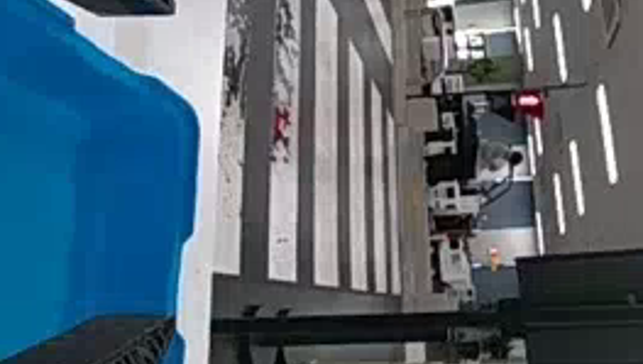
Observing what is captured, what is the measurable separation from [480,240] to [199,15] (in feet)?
21.460

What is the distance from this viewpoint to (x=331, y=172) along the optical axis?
3.936 metres

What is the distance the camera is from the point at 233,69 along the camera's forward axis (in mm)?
2504

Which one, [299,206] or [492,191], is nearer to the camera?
[299,206]

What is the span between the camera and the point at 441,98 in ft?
21.625

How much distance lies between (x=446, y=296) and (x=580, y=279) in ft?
17.301

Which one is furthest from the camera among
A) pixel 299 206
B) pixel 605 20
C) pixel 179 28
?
pixel 605 20

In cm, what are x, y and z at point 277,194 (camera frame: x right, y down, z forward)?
(-23.0, 6.4, 291.1)

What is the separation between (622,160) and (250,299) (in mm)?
4041

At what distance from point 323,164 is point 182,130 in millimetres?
3285

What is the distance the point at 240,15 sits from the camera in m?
2.617

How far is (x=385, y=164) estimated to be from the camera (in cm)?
591.2

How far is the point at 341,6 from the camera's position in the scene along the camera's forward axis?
4.529m

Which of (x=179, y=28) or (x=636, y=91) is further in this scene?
(x=636, y=91)

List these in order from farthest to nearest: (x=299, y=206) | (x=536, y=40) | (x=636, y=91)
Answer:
(x=536, y=40) → (x=636, y=91) → (x=299, y=206)

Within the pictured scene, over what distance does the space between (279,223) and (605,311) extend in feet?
5.971

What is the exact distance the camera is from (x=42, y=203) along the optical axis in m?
0.416

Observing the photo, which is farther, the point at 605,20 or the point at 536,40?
the point at 536,40

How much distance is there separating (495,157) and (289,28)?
425.3 cm

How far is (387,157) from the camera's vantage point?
616.6 cm

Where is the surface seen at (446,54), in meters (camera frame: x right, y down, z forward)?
(1.602, -1.631, 6.633)

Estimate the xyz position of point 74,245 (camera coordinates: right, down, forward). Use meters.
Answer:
(-0.196, 0.050, 0.443)

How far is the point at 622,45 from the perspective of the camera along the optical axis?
4.695 metres
